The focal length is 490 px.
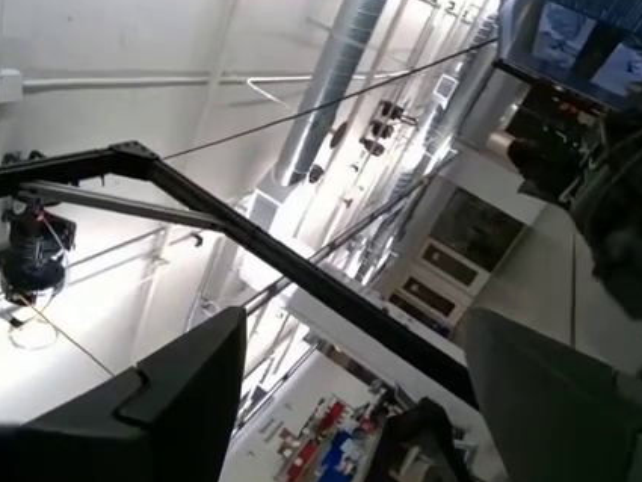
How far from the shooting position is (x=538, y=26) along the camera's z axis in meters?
1.060

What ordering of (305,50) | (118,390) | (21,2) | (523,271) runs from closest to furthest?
(118,390) → (21,2) → (305,50) → (523,271)

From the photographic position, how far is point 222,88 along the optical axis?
11.281 feet

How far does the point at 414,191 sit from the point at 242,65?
2.774 metres

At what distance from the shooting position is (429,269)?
5532 mm

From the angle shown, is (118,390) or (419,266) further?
(419,266)

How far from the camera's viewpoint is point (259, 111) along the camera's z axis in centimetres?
397.7

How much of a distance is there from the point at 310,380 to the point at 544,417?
569.0cm

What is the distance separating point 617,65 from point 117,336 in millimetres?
3993

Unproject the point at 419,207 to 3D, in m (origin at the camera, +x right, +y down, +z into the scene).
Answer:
(1.117, -0.378, 5.604)

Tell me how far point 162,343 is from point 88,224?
80.95 inches

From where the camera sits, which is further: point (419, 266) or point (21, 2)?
point (419, 266)

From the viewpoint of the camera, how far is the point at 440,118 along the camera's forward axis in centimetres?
555.8

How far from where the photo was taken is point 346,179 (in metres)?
5.411

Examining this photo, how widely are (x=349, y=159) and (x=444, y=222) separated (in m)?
1.283

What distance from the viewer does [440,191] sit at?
554.2 centimetres

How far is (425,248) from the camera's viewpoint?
5.561m

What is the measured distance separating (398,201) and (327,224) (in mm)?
890

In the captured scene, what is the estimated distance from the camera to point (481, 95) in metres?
5.456

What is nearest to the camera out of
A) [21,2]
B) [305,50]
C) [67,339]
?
[21,2]

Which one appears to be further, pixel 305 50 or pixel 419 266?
pixel 419 266

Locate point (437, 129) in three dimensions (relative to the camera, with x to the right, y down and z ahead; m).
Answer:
(1.315, -1.263, 5.564)

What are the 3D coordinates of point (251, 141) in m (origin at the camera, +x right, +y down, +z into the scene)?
(-0.583, -0.837, 4.108)
